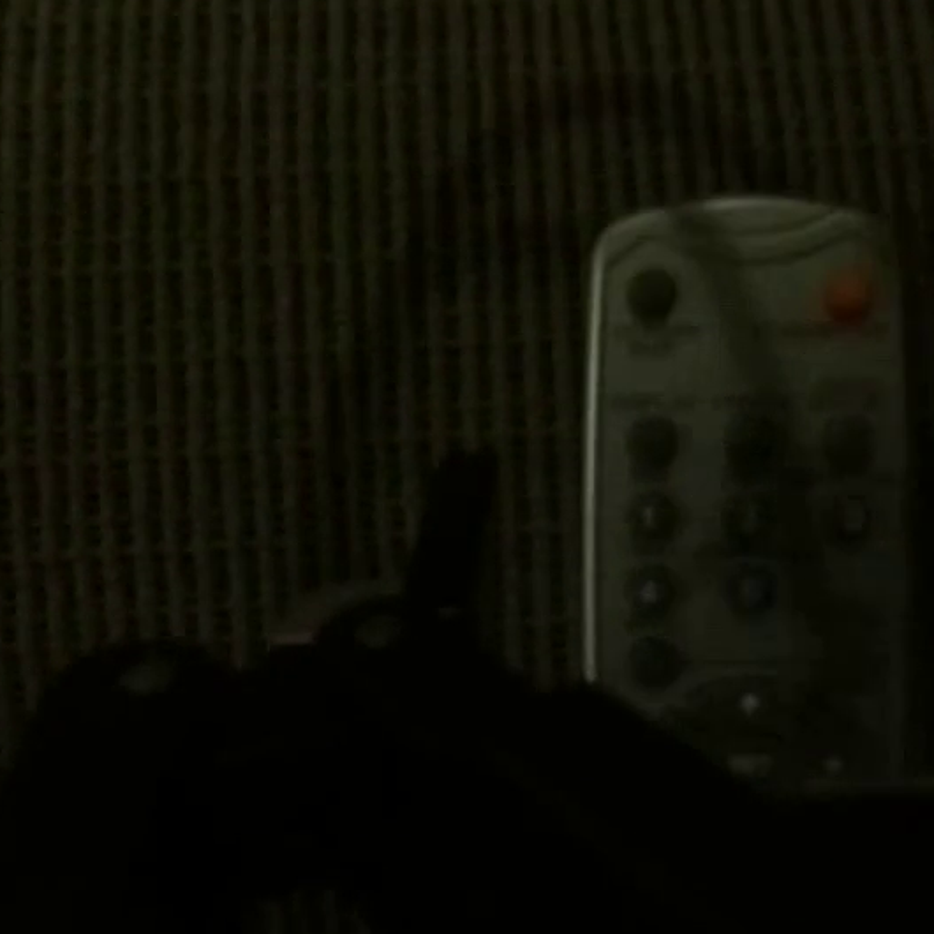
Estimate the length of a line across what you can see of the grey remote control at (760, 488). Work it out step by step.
Physical size ~ 4.8 cm
Edge pixels: (582, 488), (906, 488)
Size in the image = 906 - 582 = 324 px
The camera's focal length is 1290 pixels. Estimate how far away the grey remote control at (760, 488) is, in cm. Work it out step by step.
Depth = focal length * physical size / size in the image = 1290 * 4.8 / 324 = 19.1 cm
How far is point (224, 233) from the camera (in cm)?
20.7
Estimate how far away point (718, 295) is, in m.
0.193
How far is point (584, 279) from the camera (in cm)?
20.3
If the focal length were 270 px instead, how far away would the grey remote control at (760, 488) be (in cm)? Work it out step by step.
Depth = focal length * physical size / size in the image = 270 * 4.8 / 324 = 4.0 cm
